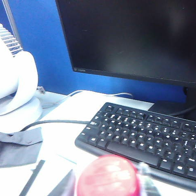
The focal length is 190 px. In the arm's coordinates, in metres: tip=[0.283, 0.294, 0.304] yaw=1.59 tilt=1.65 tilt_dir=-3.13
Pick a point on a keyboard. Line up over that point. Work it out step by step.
Keyboard: at (167, 139)
Going straight down, the gripper lands at: (107, 169)
Offset right in the picture ≈ 0.077 m
Offset up in the picture ≈ 0.235 m
Picture right, in the arm's axes = (cos(yaw), sin(yaw)) = (cos(1.59), sin(1.59)) = (-0.019, 1.000)
Picture up, in the arm's axes = (-sin(yaw), cos(yaw)) = (-1.000, -0.019)
Move = offset right × picture right + offset up × picture up = 0.077 × (-0.019, 1.000) + 0.235 × (-1.000, -0.019) = (-0.236, 0.073) m
Target = tip + move = (0.283, 0.294) + (-0.236, 0.073) = (0.047, 0.367) m
Distance to move = √((-0.236)² + 0.073²) = 0.247 m
Lined up already (within 0.02 m)? 0.247 ≥ 0.02, so no
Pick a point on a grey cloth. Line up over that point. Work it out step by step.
Grey cloth: at (14, 144)
Going straight down, the gripper lands at: (107, 169)
Offset right in the picture ≈ -0.258 m
Offset up in the picture ≈ 0.248 m
Picture right, in the arm's axes = (cos(yaw), sin(yaw)) = (cos(1.59), sin(1.59)) = (-0.019, 1.000)
Picture up, in the arm's axes = (-sin(yaw), cos(yaw)) = (-1.000, -0.019)
Move = offset right × picture right + offset up × picture up = -0.258 × (-0.019, 1.000) + 0.248 × (-1.000, -0.019) = (-0.243, -0.263) m
Target = tip + move = (0.283, 0.294) + (-0.243, -0.263) = (0.040, 0.031) m
Distance to move = √((-0.243)² + (-0.263)²) = 0.358 m
Lined up already (within 0.02 m)? 0.358 ≥ 0.02, so no
